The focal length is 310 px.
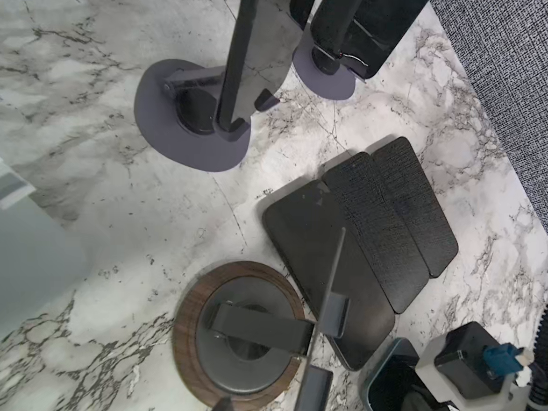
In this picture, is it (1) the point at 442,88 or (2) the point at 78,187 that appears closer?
(2) the point at 78,187

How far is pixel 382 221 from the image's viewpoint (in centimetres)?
30.0

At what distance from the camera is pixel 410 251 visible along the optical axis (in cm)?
30.7

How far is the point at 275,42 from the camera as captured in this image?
0.18 metres

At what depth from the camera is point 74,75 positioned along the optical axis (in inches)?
8.92

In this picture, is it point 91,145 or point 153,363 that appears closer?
point 153,363

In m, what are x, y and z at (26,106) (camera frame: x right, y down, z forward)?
(-0.140, -0.052, 0.209)

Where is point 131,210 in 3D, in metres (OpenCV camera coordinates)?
(-0.088, 0.004, 0.214)

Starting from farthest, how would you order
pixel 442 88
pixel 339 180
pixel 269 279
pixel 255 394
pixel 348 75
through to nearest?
pixel 442 88 > pixel 348 75 > pixel 339 180 > pixel 269 279 > pixel 255 394

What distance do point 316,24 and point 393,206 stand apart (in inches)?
6.79

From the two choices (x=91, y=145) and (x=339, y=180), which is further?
(x=339, y=180)

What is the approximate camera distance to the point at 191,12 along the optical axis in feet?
0.93

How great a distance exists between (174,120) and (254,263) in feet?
0.37

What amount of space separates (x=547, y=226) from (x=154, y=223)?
693mm

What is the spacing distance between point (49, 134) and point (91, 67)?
0.05 metres

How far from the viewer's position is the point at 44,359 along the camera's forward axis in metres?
0.17

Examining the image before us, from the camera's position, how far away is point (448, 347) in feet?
0.58

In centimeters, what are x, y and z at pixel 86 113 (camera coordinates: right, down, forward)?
(-11.5, -5.3, 22.2)

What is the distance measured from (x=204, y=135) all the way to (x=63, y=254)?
0.12 metres

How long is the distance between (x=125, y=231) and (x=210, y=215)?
5.4 cm

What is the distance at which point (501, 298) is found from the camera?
37.0cm

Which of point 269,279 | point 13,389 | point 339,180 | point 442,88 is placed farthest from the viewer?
point 442,88

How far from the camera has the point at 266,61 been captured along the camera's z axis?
0.18 metres
